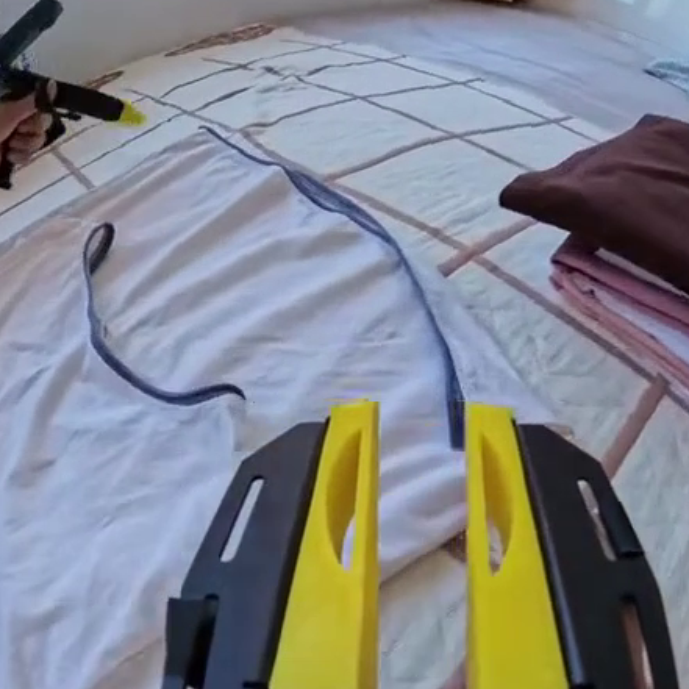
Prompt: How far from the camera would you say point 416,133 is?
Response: Approximately 51.6 centimetres.

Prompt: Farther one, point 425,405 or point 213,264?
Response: Point 213,264 is farther.

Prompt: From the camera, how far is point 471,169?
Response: Depth: 45.1 centimetres.

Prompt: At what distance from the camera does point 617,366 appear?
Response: Maybe 26.7 centimetres.

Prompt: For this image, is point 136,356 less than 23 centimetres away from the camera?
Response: No.

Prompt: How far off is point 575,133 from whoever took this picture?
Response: It's about 54.7 centimetres away.

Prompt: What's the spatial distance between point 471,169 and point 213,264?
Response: Somewhere around 28.0 centimetres.

